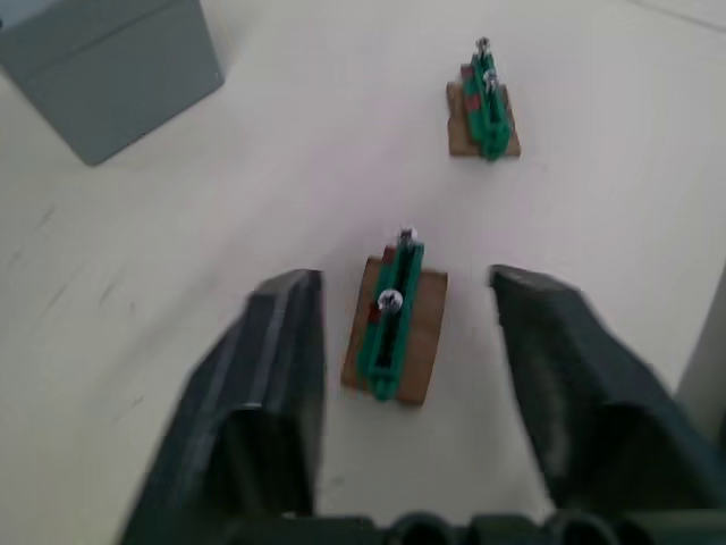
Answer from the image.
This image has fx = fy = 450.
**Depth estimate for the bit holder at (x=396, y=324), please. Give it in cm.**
Roughly 11.4 cm from the viewpoint.

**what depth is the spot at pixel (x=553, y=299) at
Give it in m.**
0.074 m or so.

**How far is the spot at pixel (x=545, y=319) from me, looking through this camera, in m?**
Around 0.074 m.

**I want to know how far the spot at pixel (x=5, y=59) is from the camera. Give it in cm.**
Roughly 12.9 cm.

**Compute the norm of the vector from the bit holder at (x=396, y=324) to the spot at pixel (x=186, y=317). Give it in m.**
Best guess: 0.064 m.

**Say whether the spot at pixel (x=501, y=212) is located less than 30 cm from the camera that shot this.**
Yes

